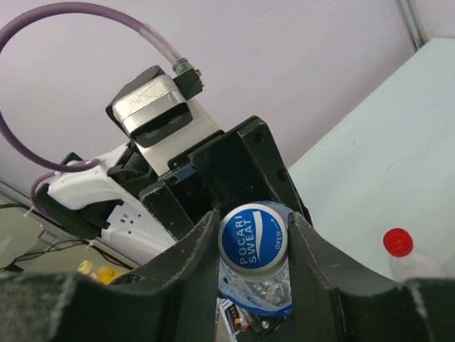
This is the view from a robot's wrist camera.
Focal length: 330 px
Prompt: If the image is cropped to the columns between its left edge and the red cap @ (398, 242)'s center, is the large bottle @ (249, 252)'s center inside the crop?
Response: yes

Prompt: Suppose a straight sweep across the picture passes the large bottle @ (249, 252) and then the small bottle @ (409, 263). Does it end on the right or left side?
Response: right

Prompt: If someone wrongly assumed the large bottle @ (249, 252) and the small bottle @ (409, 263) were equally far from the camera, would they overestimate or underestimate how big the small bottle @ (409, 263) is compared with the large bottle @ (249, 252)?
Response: underestimate

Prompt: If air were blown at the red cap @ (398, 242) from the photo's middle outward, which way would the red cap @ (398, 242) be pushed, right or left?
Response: right

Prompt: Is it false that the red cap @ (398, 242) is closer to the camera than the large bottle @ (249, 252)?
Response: yes

